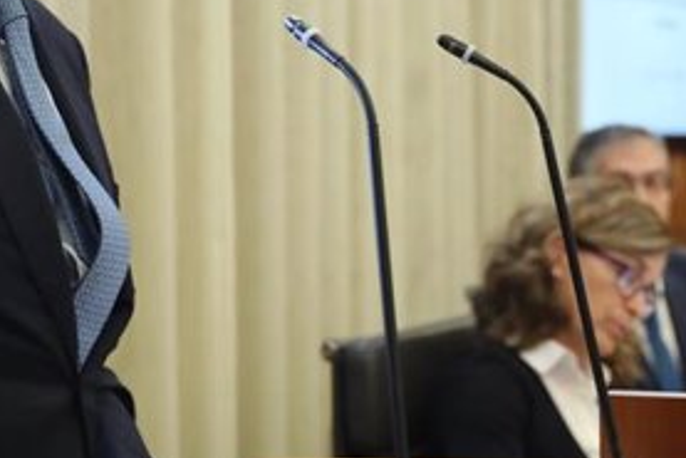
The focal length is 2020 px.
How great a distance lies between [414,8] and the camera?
5049 mm

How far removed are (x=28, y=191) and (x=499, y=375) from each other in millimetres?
1692

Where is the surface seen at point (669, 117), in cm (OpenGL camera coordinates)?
(106, 36, -655)

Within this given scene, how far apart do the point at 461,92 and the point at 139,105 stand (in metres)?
1.33

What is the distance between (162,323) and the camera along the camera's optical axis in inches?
163

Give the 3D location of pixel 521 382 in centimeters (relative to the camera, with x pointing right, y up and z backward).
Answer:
(30, -25, -338)

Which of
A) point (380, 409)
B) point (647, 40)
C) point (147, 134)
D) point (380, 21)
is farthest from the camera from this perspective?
point (647, 40)

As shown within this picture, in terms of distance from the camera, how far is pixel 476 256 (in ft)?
17.6

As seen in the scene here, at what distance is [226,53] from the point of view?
431cm

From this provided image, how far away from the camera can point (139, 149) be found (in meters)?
4.11

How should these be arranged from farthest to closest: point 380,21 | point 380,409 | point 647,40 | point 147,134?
point 647,40 → point 380,21 → point 147,134 → point 380,409

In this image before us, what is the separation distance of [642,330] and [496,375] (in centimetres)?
71

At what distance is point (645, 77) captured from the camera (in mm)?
6353

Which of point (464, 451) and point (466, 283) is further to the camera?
point (466, 283)

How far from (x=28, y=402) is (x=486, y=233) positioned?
362cm

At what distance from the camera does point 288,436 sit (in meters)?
4.65

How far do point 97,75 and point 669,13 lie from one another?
2940 mm

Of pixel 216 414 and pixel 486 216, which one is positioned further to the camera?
pixel 486 216

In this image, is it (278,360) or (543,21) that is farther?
(543,21)

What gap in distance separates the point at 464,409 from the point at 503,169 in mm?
2179

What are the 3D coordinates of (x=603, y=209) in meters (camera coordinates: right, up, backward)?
(0.44, 0.03, -3.45)

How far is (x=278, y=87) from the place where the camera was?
4.50 metres

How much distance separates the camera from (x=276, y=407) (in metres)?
4.61
